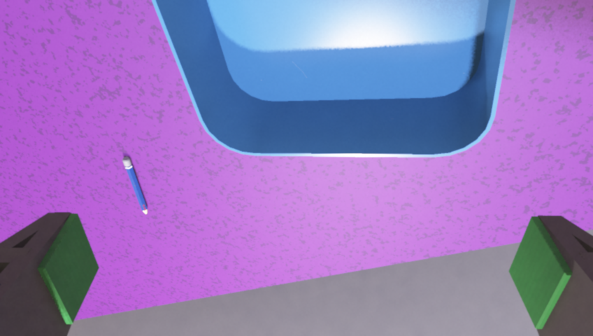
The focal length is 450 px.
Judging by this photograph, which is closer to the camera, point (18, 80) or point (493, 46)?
point (493, 46)

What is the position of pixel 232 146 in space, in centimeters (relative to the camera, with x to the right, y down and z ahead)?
(-4.7, -1.6, 32.8)

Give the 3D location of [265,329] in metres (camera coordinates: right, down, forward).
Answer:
(-0.058, 0.301, 0.836)

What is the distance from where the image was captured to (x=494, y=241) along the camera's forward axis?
44.8cm

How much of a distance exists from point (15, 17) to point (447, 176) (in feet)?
1.261

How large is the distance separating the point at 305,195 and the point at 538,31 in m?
0.247

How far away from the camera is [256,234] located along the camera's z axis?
51.6 centimetres

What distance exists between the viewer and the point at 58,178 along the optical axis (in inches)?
20.11

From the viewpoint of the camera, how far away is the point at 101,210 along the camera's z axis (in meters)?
0.541

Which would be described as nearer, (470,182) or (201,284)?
(470,182)

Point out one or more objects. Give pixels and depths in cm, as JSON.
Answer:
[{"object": "pencil", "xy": [135, 183], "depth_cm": 47.9}, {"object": "bin", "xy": [341, 73], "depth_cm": 33.8}]

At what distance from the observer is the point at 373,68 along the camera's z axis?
33.0 centimetres

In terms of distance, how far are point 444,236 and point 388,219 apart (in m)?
0.061

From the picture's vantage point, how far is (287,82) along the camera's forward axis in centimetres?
35.3

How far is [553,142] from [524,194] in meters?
0.062

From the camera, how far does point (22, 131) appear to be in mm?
462

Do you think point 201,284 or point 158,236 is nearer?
point 158,236

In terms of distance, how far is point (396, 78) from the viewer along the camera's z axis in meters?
0.332
